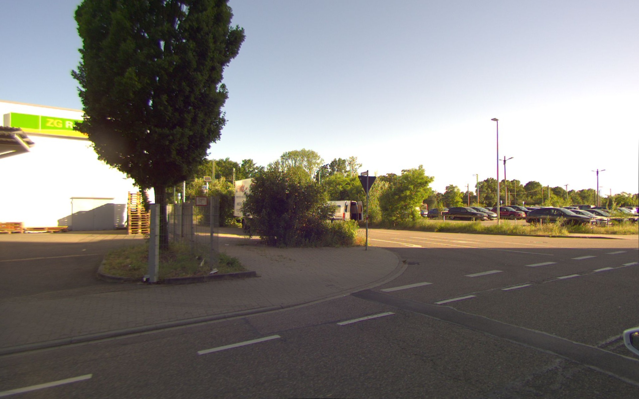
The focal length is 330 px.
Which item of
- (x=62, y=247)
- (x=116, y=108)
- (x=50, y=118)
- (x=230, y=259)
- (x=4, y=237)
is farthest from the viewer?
(x=50, y=118)

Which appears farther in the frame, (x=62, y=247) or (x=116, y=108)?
(x=62, y=247)

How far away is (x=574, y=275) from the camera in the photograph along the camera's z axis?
7.70m

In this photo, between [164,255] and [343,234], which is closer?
[164,255]

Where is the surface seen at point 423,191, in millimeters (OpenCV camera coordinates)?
(9453, -987, 30606)

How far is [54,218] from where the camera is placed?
2220 cm

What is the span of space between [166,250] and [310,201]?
745cm

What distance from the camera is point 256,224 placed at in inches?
591

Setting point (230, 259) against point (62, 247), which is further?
point (62, 247)

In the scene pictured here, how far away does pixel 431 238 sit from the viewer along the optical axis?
58.1 ft

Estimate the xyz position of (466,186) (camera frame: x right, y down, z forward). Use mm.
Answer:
(34029, -3617, 77076)

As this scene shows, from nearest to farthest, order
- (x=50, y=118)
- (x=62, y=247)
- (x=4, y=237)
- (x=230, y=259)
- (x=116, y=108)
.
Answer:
(x=230, y=259) < (x=116, y=108) < (x=62, y=247) < (x=4, y=237) < (x=50, y=118)

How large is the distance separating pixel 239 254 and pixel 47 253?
20.7 ft

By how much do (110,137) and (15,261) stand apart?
4153 mm

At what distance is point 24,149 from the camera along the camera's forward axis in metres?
21.4

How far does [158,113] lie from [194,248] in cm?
376

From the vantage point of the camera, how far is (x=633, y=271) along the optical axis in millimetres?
8075

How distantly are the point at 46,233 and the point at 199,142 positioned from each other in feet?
42.0

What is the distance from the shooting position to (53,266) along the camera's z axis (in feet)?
27.4

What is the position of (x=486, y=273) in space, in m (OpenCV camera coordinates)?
(4.22, 1.75, 8.38)

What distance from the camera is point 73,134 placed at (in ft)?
74.6

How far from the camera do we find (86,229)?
19691mm

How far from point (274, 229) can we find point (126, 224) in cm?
1132
